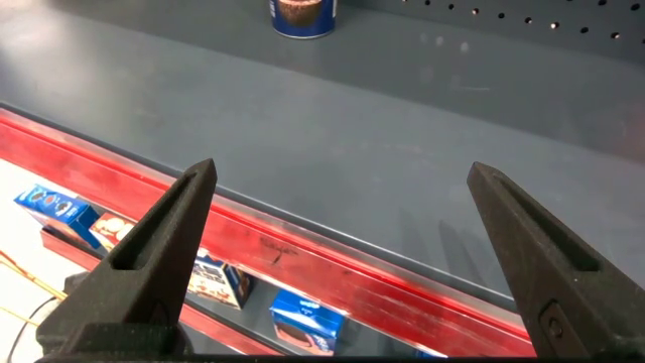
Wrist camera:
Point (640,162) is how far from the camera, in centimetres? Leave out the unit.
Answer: 21.9
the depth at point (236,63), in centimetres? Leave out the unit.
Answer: 29.1
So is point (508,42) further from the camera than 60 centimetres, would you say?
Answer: Nope
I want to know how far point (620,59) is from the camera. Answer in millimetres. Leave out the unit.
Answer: 304
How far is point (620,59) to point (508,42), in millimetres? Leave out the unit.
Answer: 97
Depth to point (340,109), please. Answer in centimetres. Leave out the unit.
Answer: 25.1
